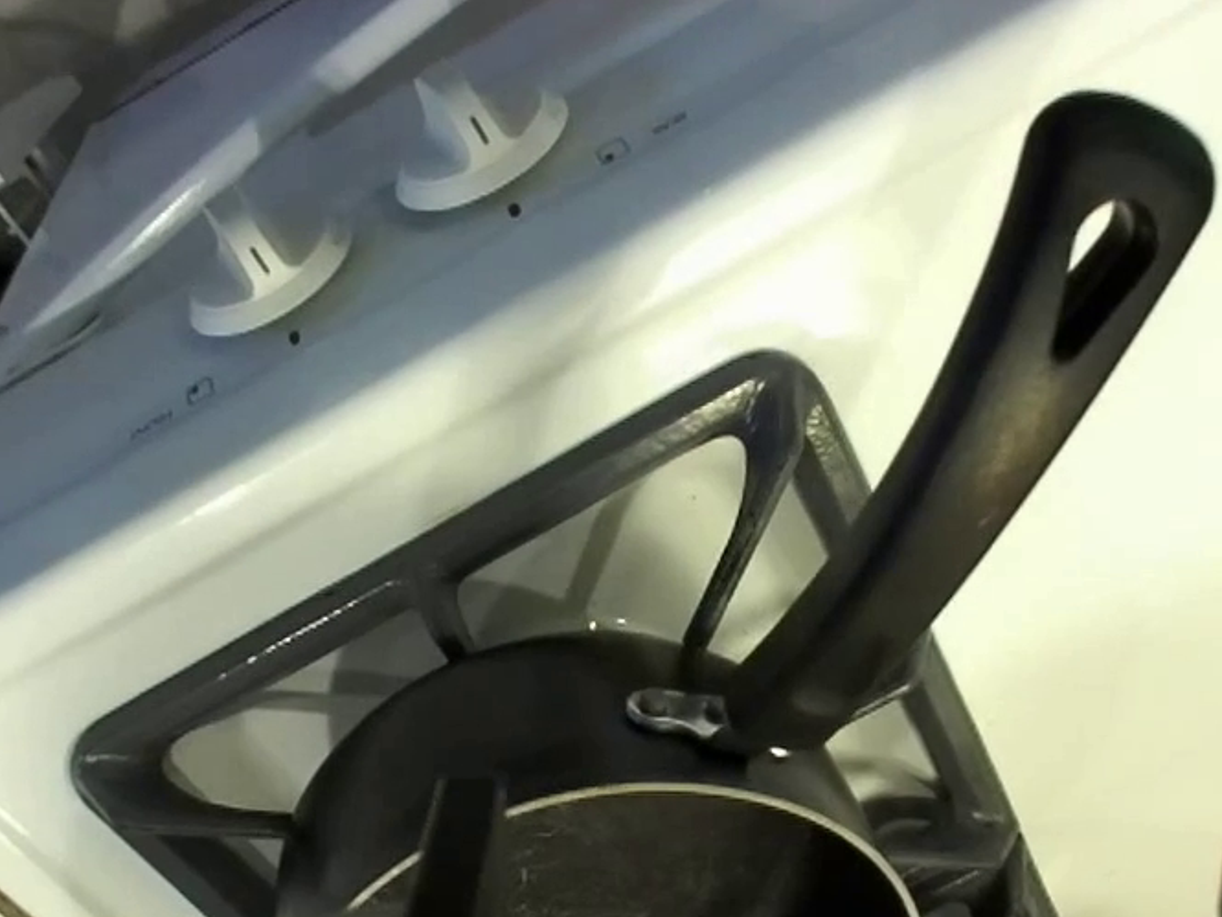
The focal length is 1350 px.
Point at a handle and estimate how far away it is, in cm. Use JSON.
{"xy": [1112, 157], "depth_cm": 22.3}
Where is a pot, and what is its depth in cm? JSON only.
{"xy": [695, 910], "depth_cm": 46.8}
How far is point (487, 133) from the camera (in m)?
0.390
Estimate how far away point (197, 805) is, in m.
0.414
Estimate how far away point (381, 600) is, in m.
0.405
